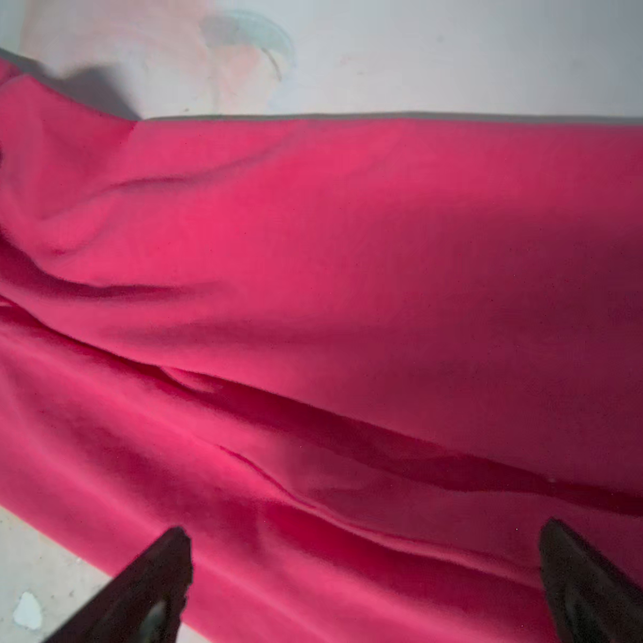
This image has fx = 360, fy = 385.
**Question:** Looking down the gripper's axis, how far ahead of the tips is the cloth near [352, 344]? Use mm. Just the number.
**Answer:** 53

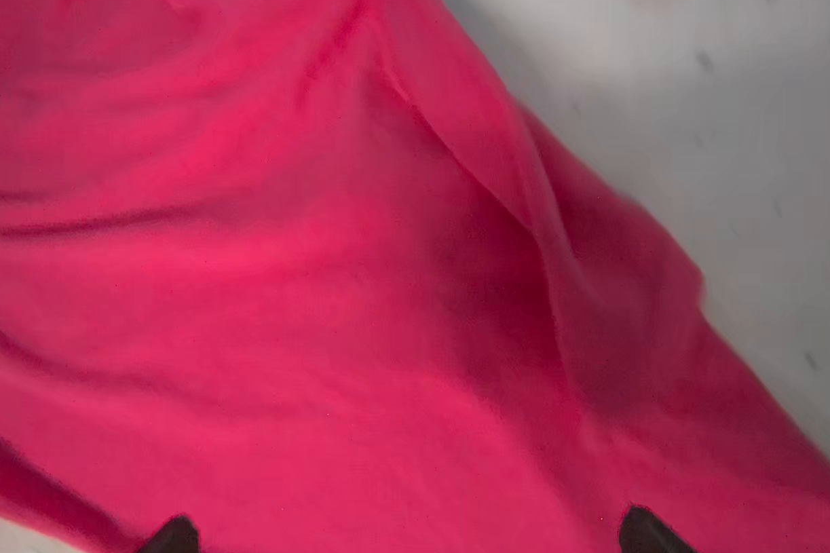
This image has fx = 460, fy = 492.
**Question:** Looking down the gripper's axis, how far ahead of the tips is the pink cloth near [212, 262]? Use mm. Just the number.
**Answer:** 143

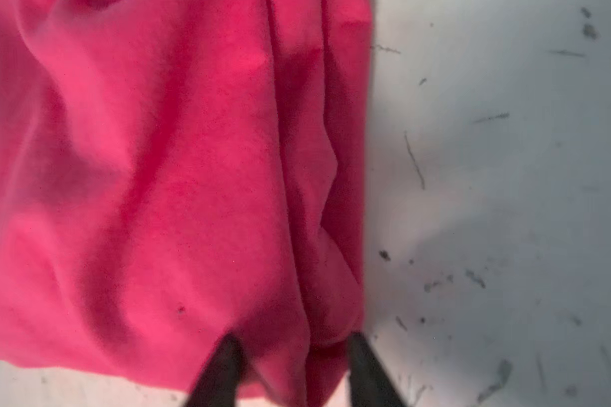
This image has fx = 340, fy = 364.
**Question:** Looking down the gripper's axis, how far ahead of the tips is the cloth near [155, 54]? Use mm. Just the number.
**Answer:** 43

